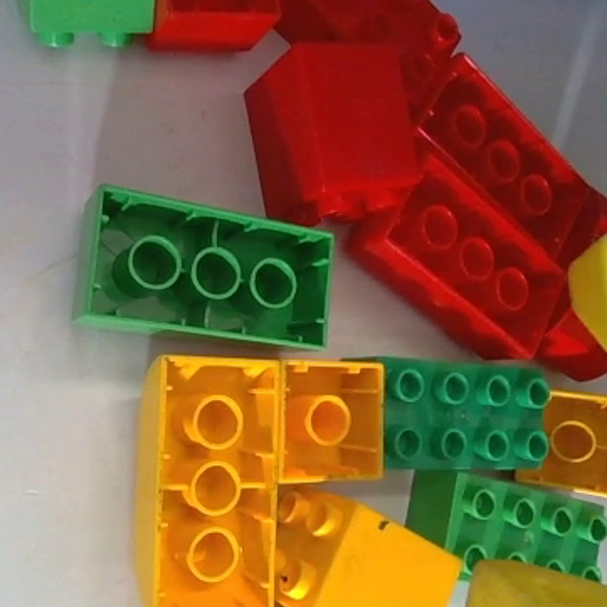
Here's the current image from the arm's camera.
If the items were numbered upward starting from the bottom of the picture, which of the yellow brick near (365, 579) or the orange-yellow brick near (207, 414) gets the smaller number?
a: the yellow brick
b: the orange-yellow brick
a
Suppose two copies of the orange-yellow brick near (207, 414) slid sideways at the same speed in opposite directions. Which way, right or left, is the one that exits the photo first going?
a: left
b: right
a
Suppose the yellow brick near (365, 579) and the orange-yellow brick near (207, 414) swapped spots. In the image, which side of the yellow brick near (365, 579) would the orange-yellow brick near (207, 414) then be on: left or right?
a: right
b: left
a
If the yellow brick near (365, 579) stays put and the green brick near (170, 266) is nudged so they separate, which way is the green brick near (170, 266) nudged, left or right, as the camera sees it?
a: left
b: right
a
